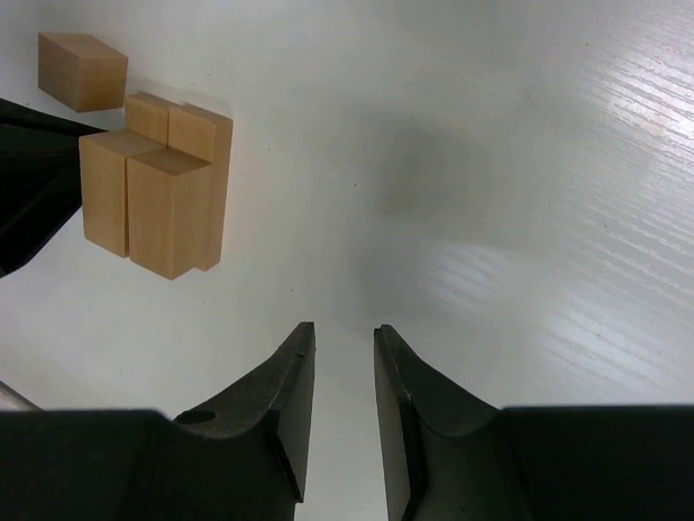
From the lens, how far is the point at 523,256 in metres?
0.169

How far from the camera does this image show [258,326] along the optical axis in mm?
239

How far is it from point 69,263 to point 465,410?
0.950ft

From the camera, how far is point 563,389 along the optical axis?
0.604 feet

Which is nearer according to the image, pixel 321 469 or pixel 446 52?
pixel 446 52

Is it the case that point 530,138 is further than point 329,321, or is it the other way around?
point 329,321

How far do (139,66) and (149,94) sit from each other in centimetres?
1.3

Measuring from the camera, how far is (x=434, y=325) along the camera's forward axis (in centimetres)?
19.6

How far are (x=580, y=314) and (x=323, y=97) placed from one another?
132 mm

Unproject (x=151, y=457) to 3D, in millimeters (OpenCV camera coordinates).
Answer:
(-16, 16, 35)

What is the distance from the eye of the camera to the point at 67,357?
330 mm

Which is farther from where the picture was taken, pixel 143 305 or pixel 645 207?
pixel 143 305

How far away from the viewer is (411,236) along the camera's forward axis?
0.605ft

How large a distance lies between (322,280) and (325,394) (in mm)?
70

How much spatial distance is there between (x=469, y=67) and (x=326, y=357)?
0.491 feet

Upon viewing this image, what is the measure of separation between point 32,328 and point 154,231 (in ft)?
0.730

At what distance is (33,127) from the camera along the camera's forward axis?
0.592ft

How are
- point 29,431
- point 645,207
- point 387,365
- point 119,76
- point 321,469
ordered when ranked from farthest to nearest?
point 321,469, point 119,76, point 645,207, point 387,365, point 29,431

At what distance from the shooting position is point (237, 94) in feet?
0.624

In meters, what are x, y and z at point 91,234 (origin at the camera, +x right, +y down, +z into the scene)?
(-0.119, -0.012, 0.205)

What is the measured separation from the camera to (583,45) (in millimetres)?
137

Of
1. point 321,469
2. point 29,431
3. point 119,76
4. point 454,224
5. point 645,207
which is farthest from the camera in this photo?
point 321,469

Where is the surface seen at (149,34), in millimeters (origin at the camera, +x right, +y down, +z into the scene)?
(-87, -100, 195)
